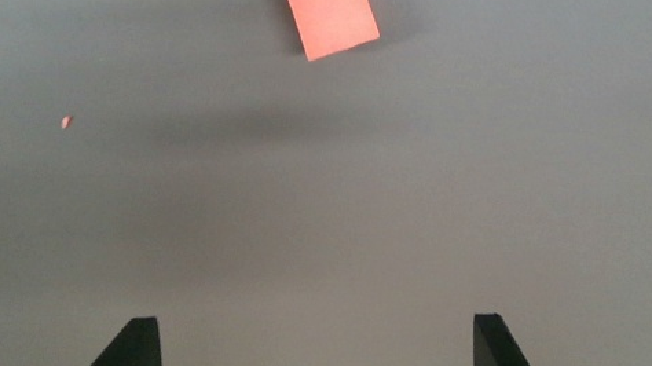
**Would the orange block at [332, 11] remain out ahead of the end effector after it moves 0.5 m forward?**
no

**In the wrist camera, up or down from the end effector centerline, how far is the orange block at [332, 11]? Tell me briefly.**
Approximately 0.125 m up.

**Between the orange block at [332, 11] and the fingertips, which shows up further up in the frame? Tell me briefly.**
In the frame, the orange block at [332, 11] appears further up.

